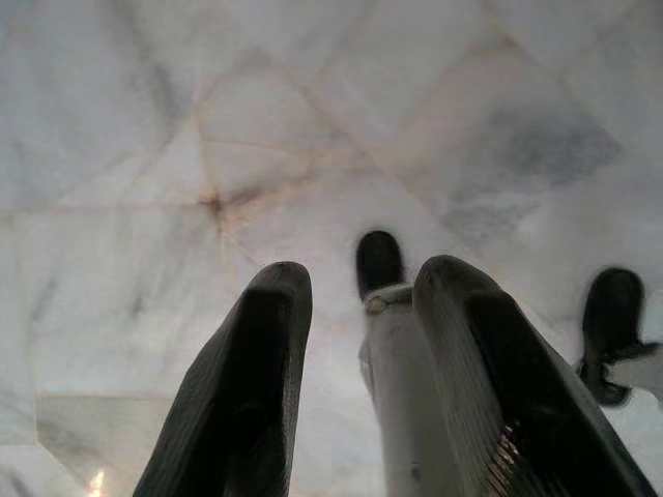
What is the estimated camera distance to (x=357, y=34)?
63.0 cm

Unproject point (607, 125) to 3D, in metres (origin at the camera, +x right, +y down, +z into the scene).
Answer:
(0.390, -0.179, 0.599)

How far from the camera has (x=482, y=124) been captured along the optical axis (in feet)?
2.031

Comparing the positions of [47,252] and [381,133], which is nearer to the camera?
[381,133]

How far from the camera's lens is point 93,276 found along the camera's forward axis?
2.368 ft

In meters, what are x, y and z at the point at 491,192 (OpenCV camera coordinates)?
(0.233, -0.087, 0.627)

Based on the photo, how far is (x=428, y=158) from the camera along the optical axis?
24.91 inches

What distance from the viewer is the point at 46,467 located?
77.3 cm

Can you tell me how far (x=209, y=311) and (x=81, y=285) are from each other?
23.7cm

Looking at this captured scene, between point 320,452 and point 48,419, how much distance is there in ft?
1.645

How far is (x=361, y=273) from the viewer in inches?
25.50

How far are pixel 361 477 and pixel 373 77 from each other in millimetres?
637

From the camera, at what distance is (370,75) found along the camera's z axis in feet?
2.074

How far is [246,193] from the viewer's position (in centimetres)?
67.1

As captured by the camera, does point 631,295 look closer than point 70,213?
Yes

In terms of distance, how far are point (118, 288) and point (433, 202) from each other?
54.2 cm

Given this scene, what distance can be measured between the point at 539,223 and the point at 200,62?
0.576 meters

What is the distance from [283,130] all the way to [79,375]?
0.560 m

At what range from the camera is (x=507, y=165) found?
0.621 metres

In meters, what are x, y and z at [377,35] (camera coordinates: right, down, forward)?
(0.064, -0.322, 0.626)

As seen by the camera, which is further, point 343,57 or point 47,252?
point 47,252
